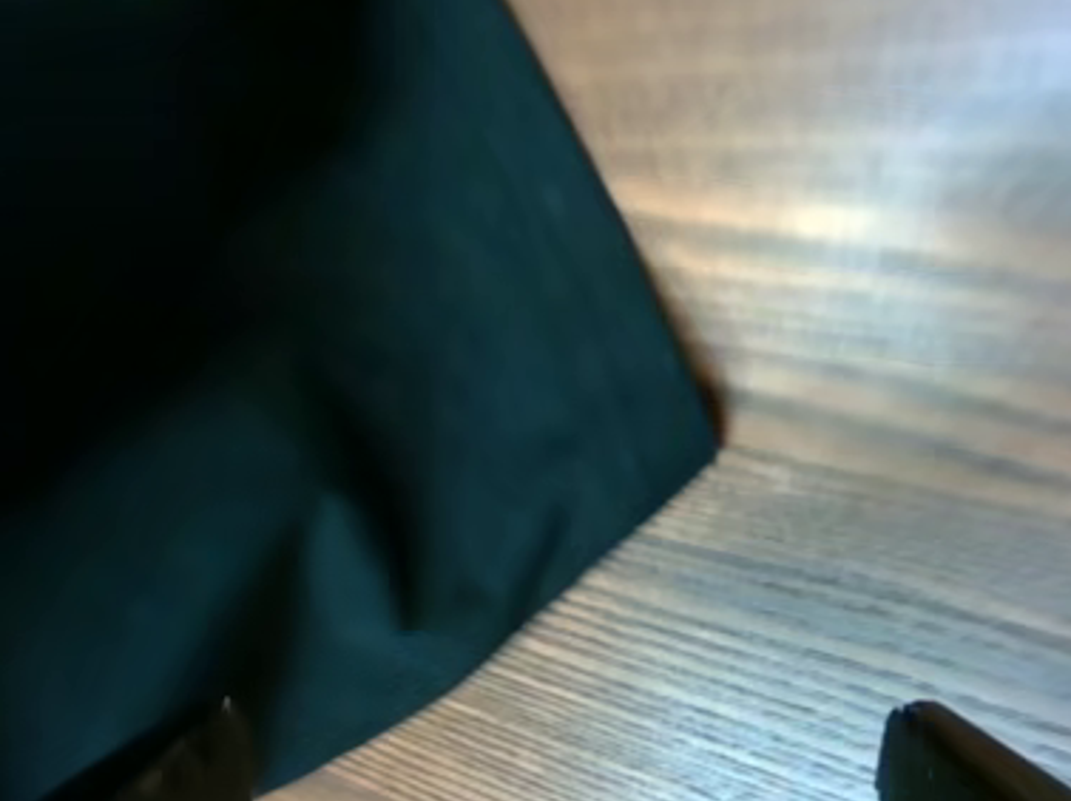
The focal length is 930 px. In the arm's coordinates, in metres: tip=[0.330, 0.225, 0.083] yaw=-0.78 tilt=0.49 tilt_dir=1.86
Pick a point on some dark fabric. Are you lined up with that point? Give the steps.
Dark fabric: at (183, 390)
Spot straight below the gripper: (771, 501)
Offset right in the image ≈ -0.139 m
Offset up in the image ≈ 0.013 m
Image right, in the arm's axes = (cos(yaw), sin(yaw)) = (cos(-0.78), sin(-0.78)) = (0.711, -0.703)
Image up, in the arm's axes = (-sin(yaw), cos(yaw)) = (0.703, 0.711)
Move = offset right × image right + offset up × image up = -0.139 × (0.711, -0.703) + 0.013 × (0.703, 0.711) = (-0.090, 0.107) m
New position = tip + move = (0.330, 0.225) + (-0.090, 0.107) = (0.240, 0.332) m
Distance to move = √((-0.090)² + 0.107²) = 0.140 m
Lined up (within 0.02 m)? 0.140 ≥ 0.02, so no
